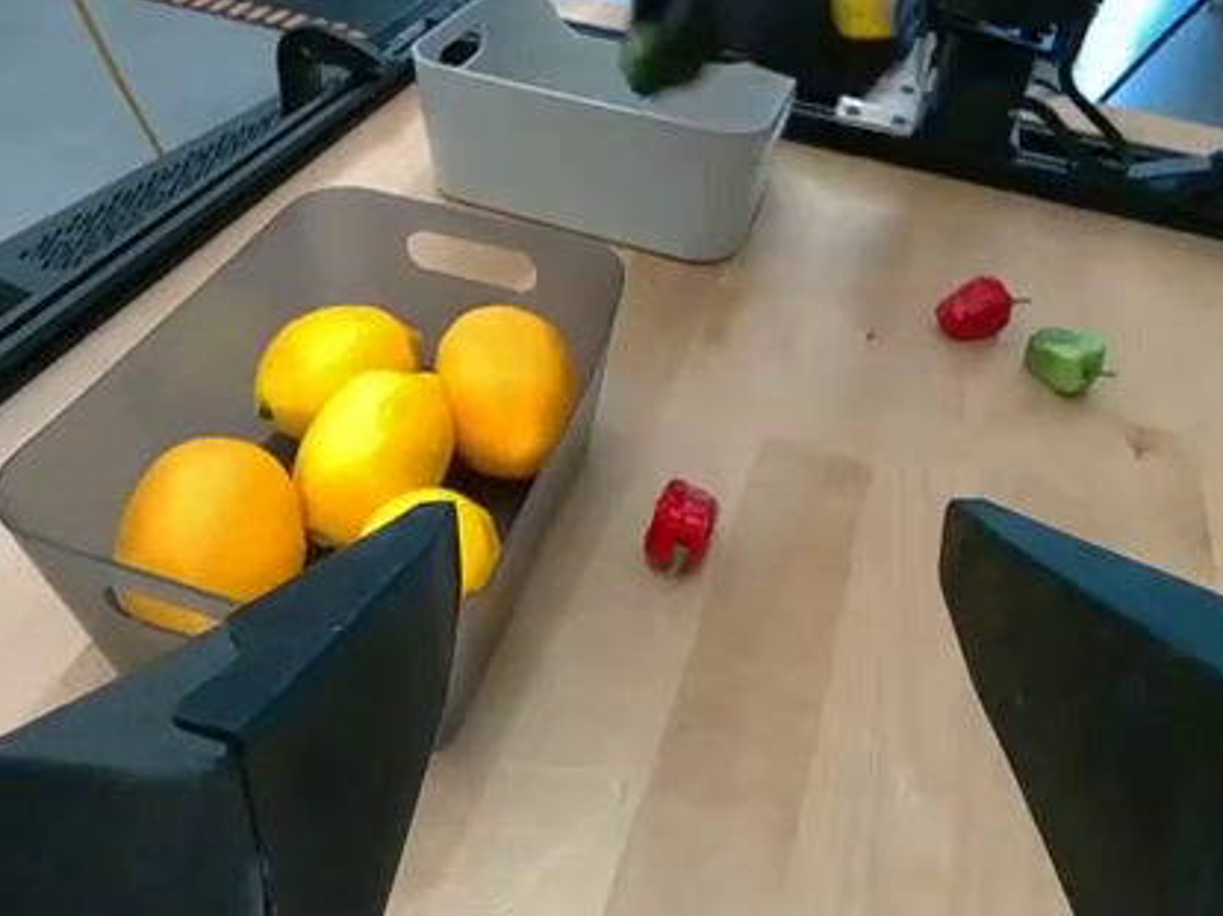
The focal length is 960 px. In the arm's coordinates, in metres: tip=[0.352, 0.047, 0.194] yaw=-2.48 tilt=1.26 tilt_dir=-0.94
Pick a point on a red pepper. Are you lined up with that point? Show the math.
Red pepper: at (682, 522)
Going straight down, the gripper lands: below the picture
Error right in the picture ≈ 0.028 m
Error up in the picture ≈ 0.170 m
Picture right, in the arm's axes = (cos(yaw), sin(yaw)) = (cos(-2.48), sin(-2.48)) = (-0.789, -0.614)
Picture up, in the arm's axes = (-sin(yaw), cos(yaw)) = (0.614, -0.789)
Move = error right * picture right + error up * picture up = 0.028 * (-0.789, -0.614) + 0.170 * (0.614, -0.789) = (0.082, -0.151) m
Goal = tip + move = (0.352, 0.047) + (0.082, -0.151) = (0.434, -0.104) m
Distance to move = sqrt(0.082^2 + (-0.151)^2) = 0.172 m
Lined up (within 0.02 m)? 0.172 >= 0.02, so no
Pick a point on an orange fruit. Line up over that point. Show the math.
Orange fruit: at (210, 531)
Going straight down, the gripper lands: below the picture
Error right in the picture ≈ -0.121 m
Error up in the picture ≈ 0.126 m
Picture right, in the arm's axes = (cos(yaw), sin(yaw)) = (cos(-2.48), sin(-2.48)) = (-0.789, -0.614)
Picture up, in the arm's axes = (-sin(yaw), cos(yaw)) = (0.614, -0.789)
Move = error right * picture right + error up * picture up = -0.121 * (-0.789, -0.614) + 0.126 * (0.614, -0.789) = (0.173, -0.025) m
Goal = tip + move = (0.352, 0.047) + (0.173, -0.025) = (0.525, 0.022) m
Distance to move = sqrt(0.173^2 + (-0.025)^2) = 0.175 m
Lined up before the move (within 0.02 m)? 0.175 >= 0.02, so no
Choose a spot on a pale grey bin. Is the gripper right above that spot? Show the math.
Pale grey bin: at (579, 154)
Going straight down, the gripper lands: below the picture
Error right in the picture ≈ -0.020 m
Error up in the picture ≈ 0.384 m
Picture right, in the arm's axes = (cos(yaw), sin(yaw)) = (cos(-2.48), sin(-2.48)) = (-0.789, -0.614)
Picture up, in the arm's axes = (-sin(yaw), cos(yaw)) = (0.614, -0.789)
Move = error right * picture right + error up * picture up = -0.020 * (-0.789, -0.614) + 0.384 * (0.614, -0.789) = (0.252, -0.291) m
Goal = tip + move = (0.352, 0.047) + (0.252, -0.291) = (0.604, -0.244) m
Distance to move = sqrt(0.252^2 + (-0.291)^2) = 0.385 m
Lined up (within 0.02 m)? 0.385 >= 0.02, so no
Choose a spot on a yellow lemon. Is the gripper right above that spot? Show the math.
Yellow lemon: at (349, 340)
Going straight down, the gripper lands: below the picture
Error right in the picture ≈ -0.100 m
Error up in the picture ≈ 0.223 m
Picture right, in the arm's axes = (cos(yaw), sin(yaw)) = (cos(-2.48), sin(-2.48)) = (-0.789, -0.614)
Picture up, in the arm's axes = (-sin(yaw), cos(yaw)) = (0.614, -0.789)
Move = error right * picture right + error up * picture up = -0.100 * (-0.789, -0.614) + 0.223 * (0.614, -0.789) = (0.216, -0.115) m
Goal = tip + move = (0.352, 0.047) + (0.216, -0.115) = (0.568, -0.068) m
Distance to move = sqrt(0.216^2 + (-0.115)^2) = 0.245 m
Lined up (within 0.02 m)? 0.245 >= 0.02, so no
